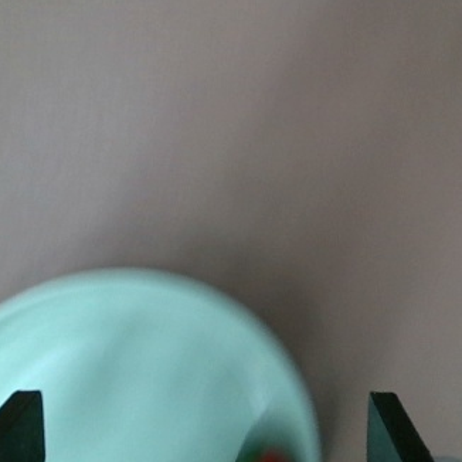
how far ahead of the gripper tips is the plate near (97, 376) along its axis
a: 2 inches
b: 4 inches
b
